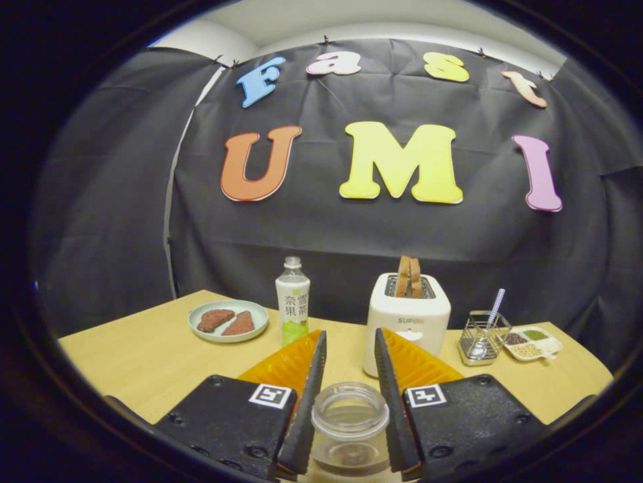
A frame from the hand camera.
Give me the direct distance from pixel (468, 288) to the white toaster at (407, 315).

around 34.8 cm

Would you say the pale green plate at (196, 330) or the white toaster at (407, 315) is farther from the camera?

the pale green plate

What's the camera depth reading for pixel (413, 173)?

around 53.3 cm

Estimate the distance between the camera and pixel (481, 214).

around 46.1 cm

Please tell me the depth of pixel (450, 202) as seen from the camera.

around 49.6 cm

How far into the scene is pixel (256, 186), counting from the camera?

around 66.1 cm

Am I right that pixel (460, 183) is closer to the camera than pixel (291, 335), or not?

no

